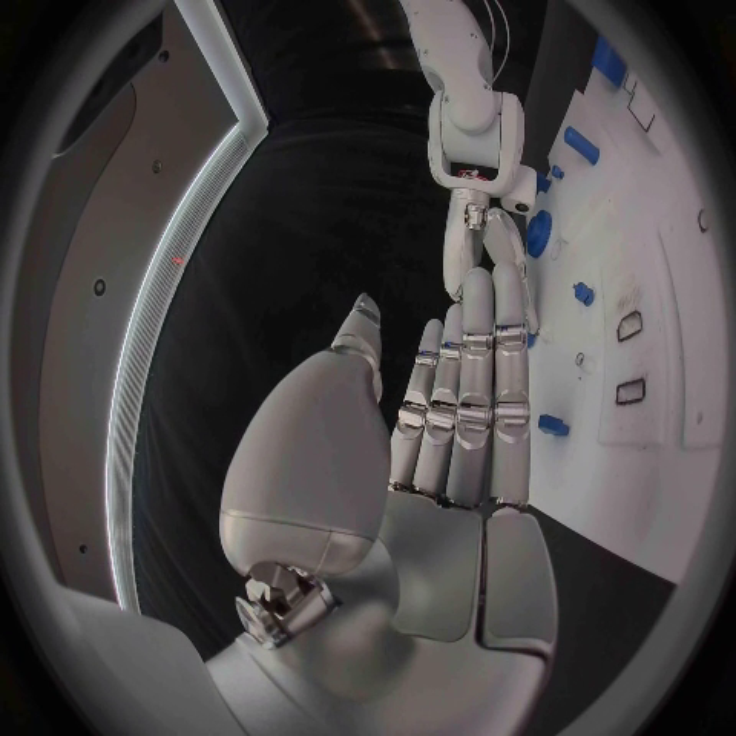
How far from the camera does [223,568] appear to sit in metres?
0.558

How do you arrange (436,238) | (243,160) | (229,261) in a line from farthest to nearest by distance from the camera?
(243,160), (229,261), (436,238)

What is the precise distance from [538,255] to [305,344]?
659mm

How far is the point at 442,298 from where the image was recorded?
24.96 inches

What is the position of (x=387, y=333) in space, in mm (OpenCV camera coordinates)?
(50, -88, 643)

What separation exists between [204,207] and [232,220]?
357 mm

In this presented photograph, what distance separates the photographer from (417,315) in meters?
0.638

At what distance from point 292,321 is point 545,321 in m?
0.722

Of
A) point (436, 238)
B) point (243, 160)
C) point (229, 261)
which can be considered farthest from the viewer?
point (243, 160)

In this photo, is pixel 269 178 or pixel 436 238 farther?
pixel 269 178

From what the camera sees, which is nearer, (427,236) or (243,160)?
(427,236)

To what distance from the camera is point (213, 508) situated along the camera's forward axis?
614 mm

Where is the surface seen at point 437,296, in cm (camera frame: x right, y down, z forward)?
(21.6, -18.8, 63.8)

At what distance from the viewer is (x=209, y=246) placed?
3.086 ft

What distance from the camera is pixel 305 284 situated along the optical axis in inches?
28.69

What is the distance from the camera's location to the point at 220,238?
36.47 inches

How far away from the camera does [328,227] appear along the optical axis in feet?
2.496

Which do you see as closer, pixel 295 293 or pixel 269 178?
pixel 295 293

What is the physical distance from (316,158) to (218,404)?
3.594 feet

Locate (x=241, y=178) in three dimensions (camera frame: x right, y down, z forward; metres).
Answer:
(-0.892, -1.047, 1.022)

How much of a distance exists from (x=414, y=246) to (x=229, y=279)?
0.860 meters

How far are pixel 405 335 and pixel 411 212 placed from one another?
1.357 feet

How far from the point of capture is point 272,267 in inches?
30.71
